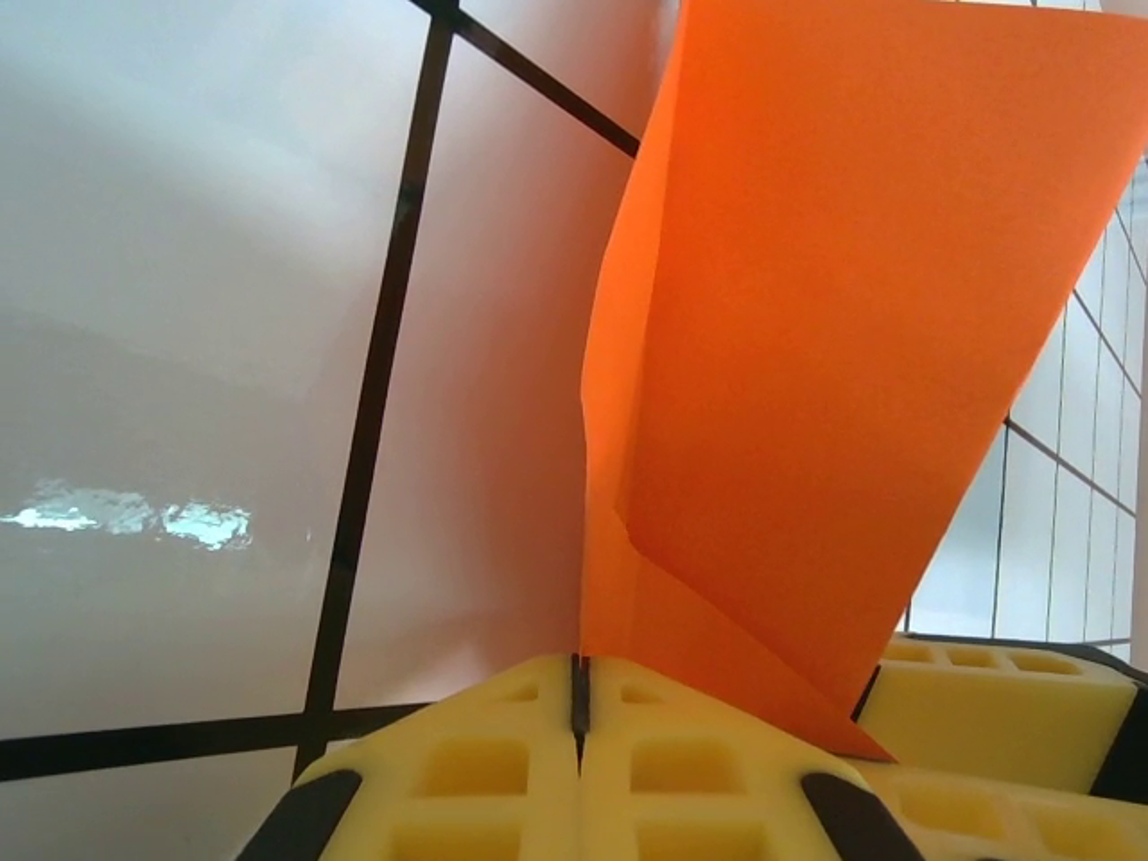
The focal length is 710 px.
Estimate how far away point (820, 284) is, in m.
0.114
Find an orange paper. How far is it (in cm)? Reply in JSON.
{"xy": [874, 189], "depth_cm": 10.8}
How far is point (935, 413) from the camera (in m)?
0.112
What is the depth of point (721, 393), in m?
0.123
